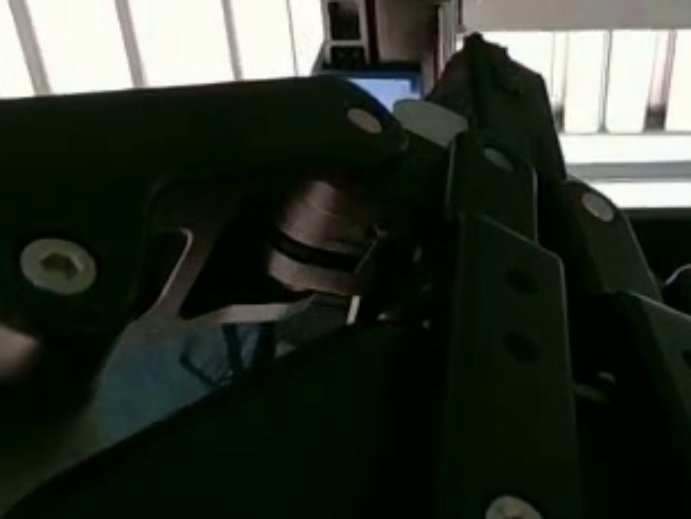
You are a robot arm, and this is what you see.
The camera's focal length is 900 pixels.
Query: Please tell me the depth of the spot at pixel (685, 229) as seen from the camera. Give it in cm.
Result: 130.0
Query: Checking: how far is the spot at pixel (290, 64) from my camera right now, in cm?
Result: 33.9
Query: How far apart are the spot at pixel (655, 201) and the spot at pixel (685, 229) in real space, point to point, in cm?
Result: 101.2
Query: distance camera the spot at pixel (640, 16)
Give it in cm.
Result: 30.3
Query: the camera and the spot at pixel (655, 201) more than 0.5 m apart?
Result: No
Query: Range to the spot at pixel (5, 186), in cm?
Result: 8.1
